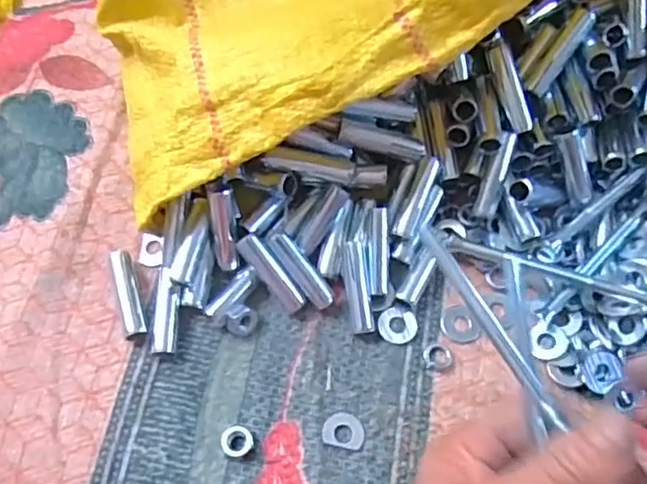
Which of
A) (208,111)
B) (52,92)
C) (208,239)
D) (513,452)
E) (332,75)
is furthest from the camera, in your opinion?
(52,92)

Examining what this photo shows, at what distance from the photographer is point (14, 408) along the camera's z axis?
0.881 feet

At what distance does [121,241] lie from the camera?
31.0cm

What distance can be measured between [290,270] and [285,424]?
0.232ft

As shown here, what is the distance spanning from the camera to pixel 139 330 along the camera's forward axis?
28.4 centimetres

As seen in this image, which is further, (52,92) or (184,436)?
(52,92)

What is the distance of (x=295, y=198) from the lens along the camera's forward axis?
0.312m

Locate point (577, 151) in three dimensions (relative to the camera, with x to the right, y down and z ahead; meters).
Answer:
(0.121, -0.043, 0.299)

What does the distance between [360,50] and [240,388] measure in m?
0.157

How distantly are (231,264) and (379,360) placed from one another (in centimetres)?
8.5

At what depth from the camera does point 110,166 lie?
1.060 ft

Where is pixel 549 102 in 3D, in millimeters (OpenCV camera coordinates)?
(109, -67, 301)

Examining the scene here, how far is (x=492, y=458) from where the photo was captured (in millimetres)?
216

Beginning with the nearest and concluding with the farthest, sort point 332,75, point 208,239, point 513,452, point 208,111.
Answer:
point 513,452
point 332,75
point 208,111
point 208,239

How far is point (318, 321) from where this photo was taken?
0.980 feet

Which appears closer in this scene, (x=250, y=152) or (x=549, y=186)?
(x=250, y=152)

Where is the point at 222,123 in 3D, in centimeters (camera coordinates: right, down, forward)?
(-4.3, -5.0, 26.3)

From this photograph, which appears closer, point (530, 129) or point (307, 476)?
point (307, 476)

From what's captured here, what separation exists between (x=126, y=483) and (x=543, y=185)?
0.800ft

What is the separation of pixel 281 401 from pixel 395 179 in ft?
0.405

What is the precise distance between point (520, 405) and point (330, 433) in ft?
0.283

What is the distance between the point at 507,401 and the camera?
23.1 centimetres

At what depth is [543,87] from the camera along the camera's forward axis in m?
0.302
